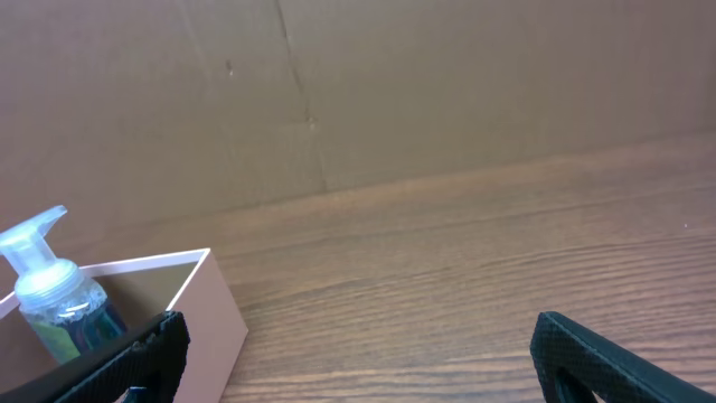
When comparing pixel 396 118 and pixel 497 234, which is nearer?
pixel 497 234

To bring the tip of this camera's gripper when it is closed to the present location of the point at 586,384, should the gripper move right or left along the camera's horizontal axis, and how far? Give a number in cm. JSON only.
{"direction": "right", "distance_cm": 4.7}

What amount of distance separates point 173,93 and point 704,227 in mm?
701

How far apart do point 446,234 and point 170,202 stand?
0.493 metres

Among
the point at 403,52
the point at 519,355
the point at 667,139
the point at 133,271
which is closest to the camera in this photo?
the point at 519,355

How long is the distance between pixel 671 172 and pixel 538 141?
0.172 metres

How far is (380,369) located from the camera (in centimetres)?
30.1

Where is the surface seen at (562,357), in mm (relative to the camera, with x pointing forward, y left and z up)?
(81, -46, -35)

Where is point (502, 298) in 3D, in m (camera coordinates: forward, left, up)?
(0.344, -0.141, -0.093)

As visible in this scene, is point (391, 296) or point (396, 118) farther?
point (396, 118)

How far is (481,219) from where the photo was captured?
46.8 centimetres

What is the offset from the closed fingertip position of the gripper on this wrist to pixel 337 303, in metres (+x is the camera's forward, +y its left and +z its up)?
(0.290, 0.018, -0.075)

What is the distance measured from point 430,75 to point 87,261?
0.626 m

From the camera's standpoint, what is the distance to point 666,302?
30.2 cm

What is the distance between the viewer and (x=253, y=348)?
35.1 cm

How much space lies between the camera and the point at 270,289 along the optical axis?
430 millimetres

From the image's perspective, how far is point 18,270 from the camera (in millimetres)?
282

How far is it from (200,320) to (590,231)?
1.339 feet

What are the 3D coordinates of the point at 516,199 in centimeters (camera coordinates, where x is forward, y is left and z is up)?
(49.6, -22.1, 0.0)

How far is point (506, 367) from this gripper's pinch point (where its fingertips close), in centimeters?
24.0

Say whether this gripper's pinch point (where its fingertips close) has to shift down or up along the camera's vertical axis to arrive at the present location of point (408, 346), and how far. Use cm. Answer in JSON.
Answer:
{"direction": "down", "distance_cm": 9.3}

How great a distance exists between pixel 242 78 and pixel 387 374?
461 millimetres

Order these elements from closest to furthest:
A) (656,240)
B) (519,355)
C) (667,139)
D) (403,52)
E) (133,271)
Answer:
1. (519,355)
2. (133,271)
3. (656,240)
4. (403,52)
5. (667,139)

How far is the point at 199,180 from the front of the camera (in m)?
0.634

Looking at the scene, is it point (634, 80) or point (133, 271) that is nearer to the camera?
point (133, 271)

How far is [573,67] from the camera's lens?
20.82 inches

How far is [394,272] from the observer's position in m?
0.411
